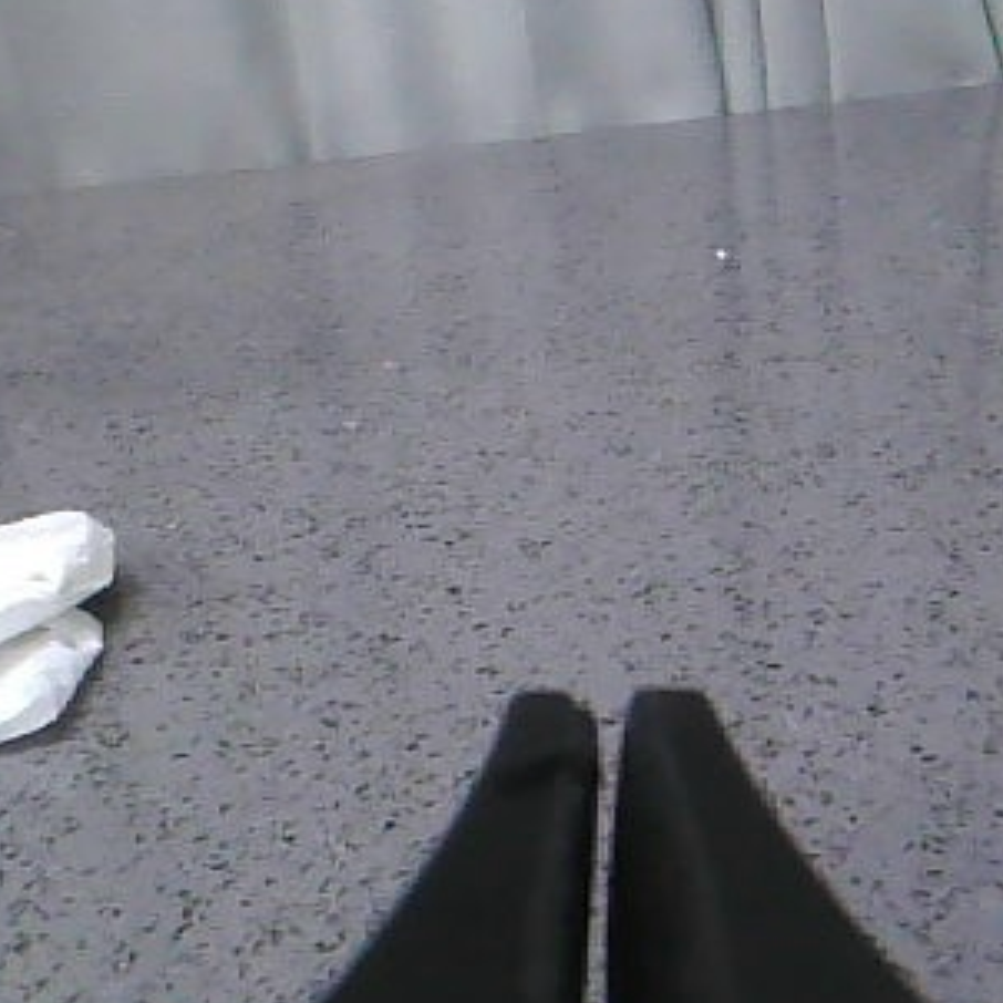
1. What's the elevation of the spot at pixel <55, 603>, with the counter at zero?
1.6 cm.
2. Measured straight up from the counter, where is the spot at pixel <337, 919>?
0.0 cm.
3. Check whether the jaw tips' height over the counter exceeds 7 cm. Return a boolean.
True.
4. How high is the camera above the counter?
17.1 cm.
